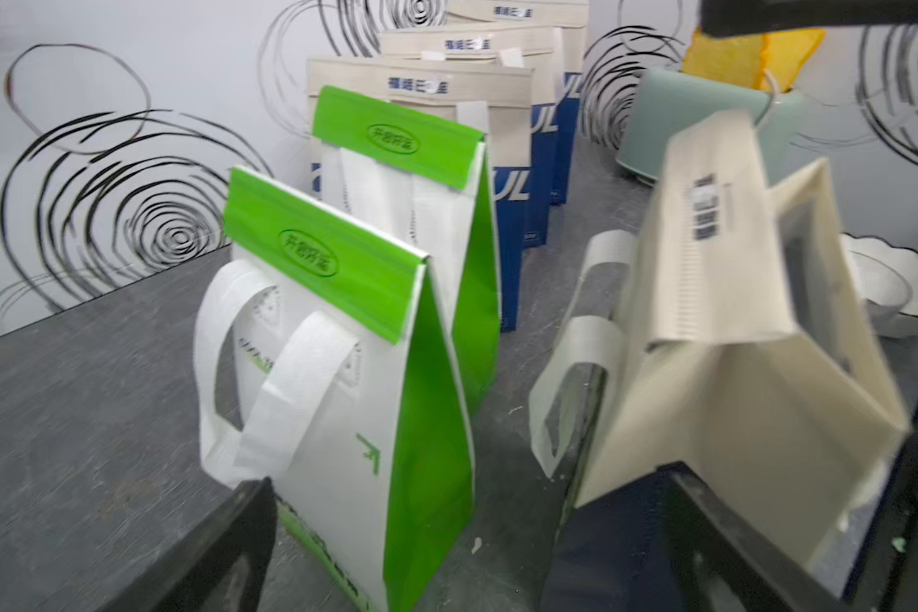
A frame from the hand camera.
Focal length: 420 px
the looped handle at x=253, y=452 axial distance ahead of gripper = 73 mm
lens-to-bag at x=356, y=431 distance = 186 mm
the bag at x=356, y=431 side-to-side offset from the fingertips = left by 49 mm
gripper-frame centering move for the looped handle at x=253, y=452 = left by 99 mm; down by 74 mm
